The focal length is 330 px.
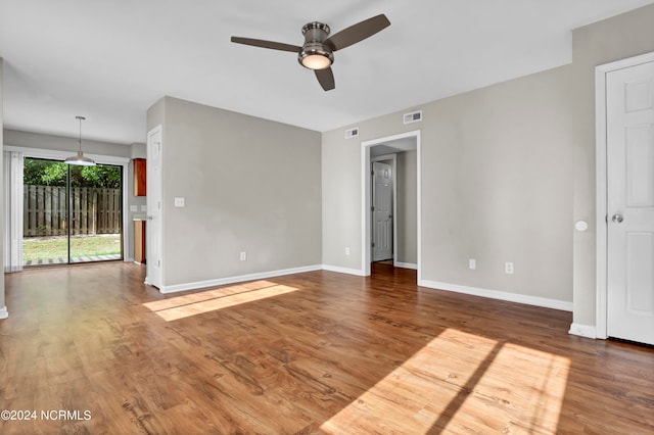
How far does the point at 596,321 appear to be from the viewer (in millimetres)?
2666

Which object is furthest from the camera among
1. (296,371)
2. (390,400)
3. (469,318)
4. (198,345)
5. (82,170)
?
(82,170)

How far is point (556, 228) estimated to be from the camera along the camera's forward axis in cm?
352

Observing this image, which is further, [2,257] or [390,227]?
[390,227]

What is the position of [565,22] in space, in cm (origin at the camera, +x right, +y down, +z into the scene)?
(199, -162, 272)

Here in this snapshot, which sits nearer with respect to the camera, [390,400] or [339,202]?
[390,400]

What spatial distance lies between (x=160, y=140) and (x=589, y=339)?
5.15m

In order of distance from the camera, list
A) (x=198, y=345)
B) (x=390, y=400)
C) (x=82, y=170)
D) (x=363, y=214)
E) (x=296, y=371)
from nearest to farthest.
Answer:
(x=390, y=400), (x=296, y=371), (x=198, y=345), (x=363, y=214), (x=82, y=170)

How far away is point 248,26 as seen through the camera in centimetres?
276

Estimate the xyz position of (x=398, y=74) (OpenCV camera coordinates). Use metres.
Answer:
(0.80, -1.61, 3.65)

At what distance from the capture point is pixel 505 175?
153 inches

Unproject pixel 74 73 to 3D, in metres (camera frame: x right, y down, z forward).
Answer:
(-2.83, -1.62, 3.64)

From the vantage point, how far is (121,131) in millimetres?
6242

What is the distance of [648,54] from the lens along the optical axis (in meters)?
2.47

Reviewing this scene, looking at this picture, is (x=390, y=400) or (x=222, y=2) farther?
(x=222, y=2)

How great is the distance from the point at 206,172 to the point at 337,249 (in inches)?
104

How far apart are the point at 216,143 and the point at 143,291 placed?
7.62 ft

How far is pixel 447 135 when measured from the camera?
441cm

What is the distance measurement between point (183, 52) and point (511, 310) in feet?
13.9

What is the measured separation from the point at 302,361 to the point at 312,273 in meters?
3.54

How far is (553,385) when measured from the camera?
1925 millimetres

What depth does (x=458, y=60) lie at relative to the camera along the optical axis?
3.35 m

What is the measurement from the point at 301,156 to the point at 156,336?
395 cm
